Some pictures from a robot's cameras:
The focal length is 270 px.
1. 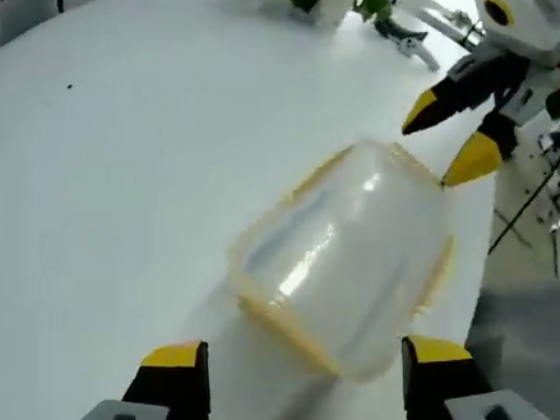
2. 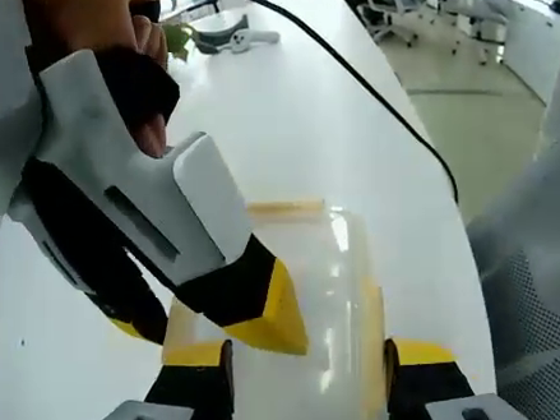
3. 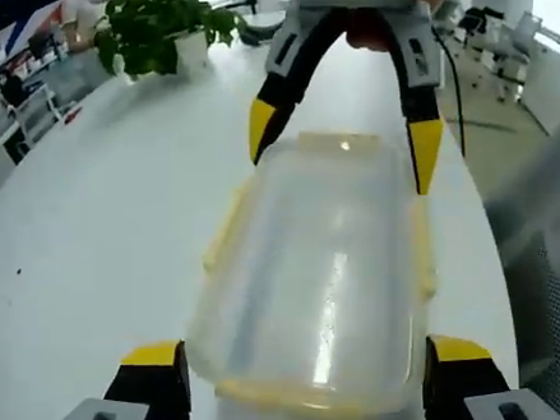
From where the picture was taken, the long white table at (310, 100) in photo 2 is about 38 centimetres away.
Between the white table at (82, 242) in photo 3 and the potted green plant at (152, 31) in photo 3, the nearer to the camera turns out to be the white table.
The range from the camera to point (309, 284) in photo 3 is 19 centimetres.
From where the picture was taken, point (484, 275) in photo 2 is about 20 centimetres away.
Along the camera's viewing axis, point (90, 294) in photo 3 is 22 centimetres out.
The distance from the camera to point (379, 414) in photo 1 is 16 centimetres.
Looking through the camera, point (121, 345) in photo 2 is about 22 centimetres away.
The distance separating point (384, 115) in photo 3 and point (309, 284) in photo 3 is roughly 28 centimetres.
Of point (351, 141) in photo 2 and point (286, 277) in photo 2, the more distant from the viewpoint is point (351, 141) in photo 2.
